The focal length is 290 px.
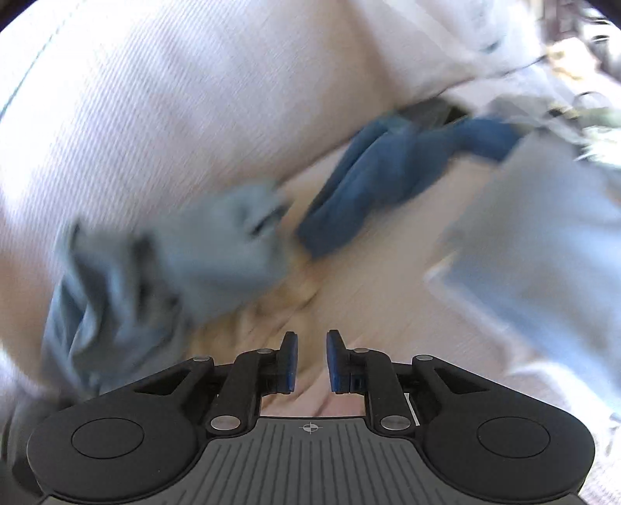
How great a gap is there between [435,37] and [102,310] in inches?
25.34

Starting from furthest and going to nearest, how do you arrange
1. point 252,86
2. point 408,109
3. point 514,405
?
point 408,109 > point 252,86 > point 514,405

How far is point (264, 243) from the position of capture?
210mm

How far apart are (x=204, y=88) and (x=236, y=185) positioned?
0.362ft

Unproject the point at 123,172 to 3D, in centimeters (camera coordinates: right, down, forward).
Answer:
(-17.8, -9.1, 21.9)

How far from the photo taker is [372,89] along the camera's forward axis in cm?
35.7

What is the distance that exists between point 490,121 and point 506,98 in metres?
0.052

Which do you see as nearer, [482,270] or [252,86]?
[482,270]

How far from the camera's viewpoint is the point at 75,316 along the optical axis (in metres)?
0.195

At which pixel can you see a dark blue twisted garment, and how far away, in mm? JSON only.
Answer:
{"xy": [388, 171], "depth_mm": 267}

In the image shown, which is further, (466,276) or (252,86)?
(252,86)

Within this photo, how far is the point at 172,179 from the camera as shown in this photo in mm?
245

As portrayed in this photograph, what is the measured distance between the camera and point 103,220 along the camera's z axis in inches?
8.59

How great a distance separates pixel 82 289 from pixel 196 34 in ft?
0.881

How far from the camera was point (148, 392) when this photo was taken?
0.067m

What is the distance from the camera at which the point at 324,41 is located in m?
0.280

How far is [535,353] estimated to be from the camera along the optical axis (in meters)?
0.160

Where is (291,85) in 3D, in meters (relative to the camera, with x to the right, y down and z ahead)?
(-0.024, -0.205, 0.277)
